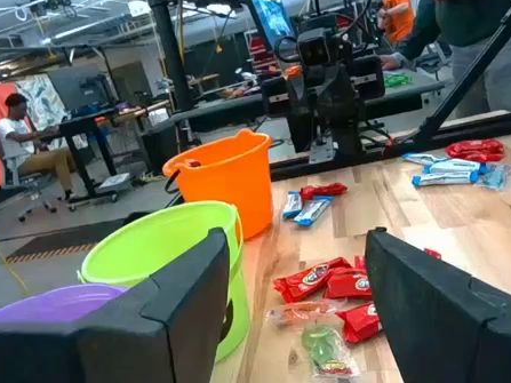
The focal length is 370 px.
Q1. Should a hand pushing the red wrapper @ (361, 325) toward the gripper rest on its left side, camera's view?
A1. no

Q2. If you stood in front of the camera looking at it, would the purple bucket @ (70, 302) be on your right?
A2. yes

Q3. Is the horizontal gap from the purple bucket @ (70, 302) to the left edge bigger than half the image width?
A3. no

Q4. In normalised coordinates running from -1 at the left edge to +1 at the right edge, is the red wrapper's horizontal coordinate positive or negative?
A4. positive

